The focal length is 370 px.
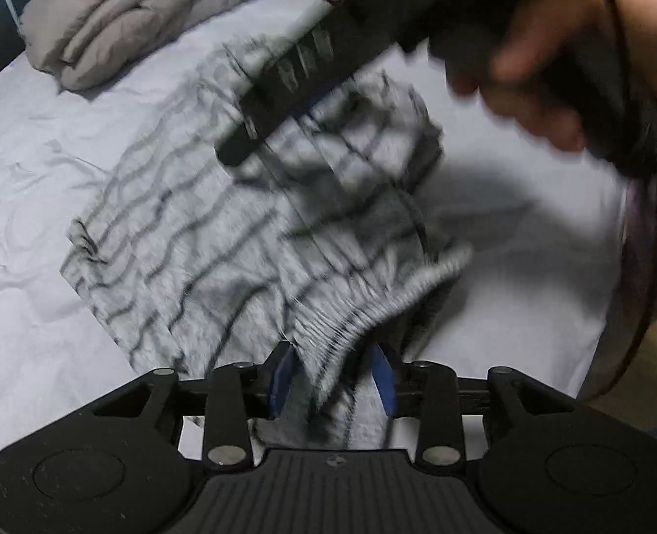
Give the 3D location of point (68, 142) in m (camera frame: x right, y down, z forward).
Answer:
(-0.344, -0.162, 0.370)

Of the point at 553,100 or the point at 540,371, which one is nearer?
the point at 553,100

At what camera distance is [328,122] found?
21.8cm

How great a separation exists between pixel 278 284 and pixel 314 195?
4.8cm

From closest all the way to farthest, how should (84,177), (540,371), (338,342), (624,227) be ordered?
(338,342), (540,371), (624,227), (84,177)

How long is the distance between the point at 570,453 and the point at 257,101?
135 mm

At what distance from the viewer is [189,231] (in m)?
0.189

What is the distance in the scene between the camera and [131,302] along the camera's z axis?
7.75 inches

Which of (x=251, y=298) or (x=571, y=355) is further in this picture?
(x=571, y=355)

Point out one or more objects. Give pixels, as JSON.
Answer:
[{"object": "pale bed sheet", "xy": [15, 209]}]

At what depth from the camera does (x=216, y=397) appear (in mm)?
82

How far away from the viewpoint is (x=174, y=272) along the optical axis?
0.182 m

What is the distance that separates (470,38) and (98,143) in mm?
420

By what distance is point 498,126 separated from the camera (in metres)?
0.313

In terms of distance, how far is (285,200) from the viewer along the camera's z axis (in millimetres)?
182

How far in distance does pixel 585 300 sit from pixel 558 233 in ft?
0.196

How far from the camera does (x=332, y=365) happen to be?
0.491 feet

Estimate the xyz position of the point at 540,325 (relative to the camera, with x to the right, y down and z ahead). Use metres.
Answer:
(0.141, 0.040, 0.211)
